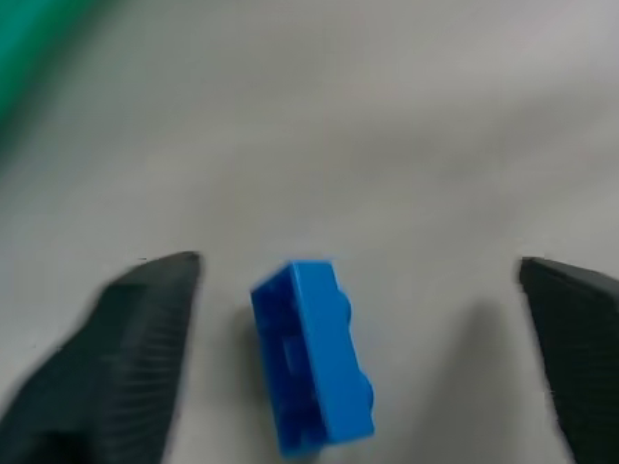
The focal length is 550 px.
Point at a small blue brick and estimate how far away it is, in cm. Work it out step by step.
Location: (318, 388)
Endpoints: (294, 262), (331, 443)
Size in the image = √((331 − 294)² + (443 − 262)²) = 185 px
True size ≈ 3.2 cm
Depth = focal length × true size / size in the image = 550 × 3.2 / 185 = 9.5 cm
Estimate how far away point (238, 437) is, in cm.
10.2
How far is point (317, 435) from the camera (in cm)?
9.3
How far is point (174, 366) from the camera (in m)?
0.082
